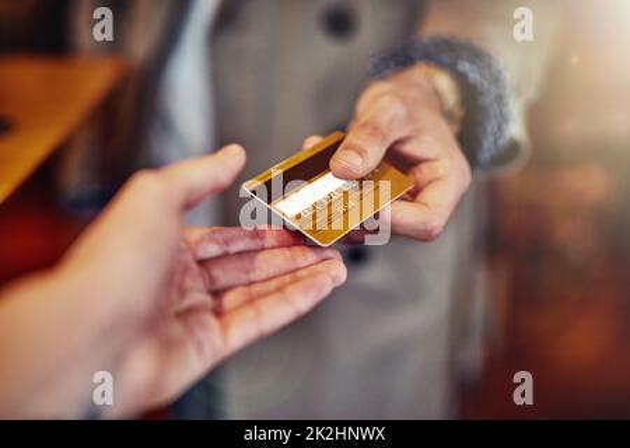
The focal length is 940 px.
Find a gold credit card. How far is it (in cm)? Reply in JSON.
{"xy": [325, 192], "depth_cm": 50.3}
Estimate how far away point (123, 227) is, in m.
0.432
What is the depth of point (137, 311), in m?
0.435
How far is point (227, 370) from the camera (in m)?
0.691
